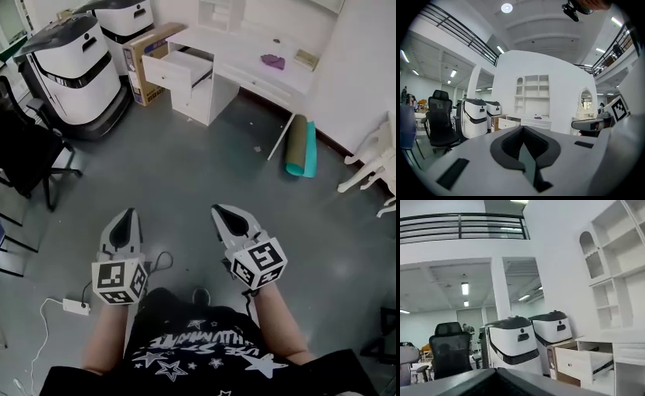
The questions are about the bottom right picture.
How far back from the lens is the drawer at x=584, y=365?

32.5 inches

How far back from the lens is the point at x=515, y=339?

56.3 inches

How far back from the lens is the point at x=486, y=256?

98.6 inches

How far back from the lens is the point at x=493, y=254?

101.4 inches

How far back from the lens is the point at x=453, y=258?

87.9 inches

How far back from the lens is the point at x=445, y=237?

96.9 inches

